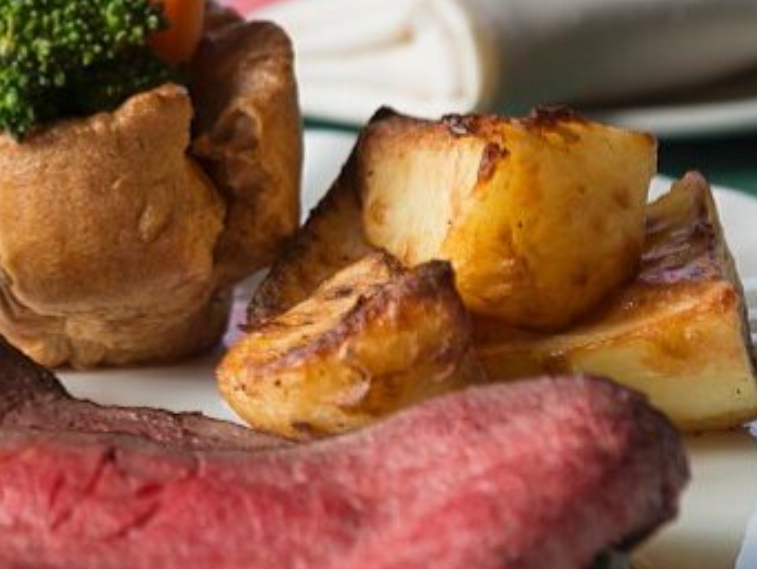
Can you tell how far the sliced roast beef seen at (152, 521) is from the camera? 61.8 centimetres
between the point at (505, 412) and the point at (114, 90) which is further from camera The point at (114, 90)
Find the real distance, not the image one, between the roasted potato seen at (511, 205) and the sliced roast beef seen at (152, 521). 11.4 centimetres
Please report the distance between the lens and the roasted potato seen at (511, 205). 70.9 centimetres
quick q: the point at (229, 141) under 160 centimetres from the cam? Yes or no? Yes
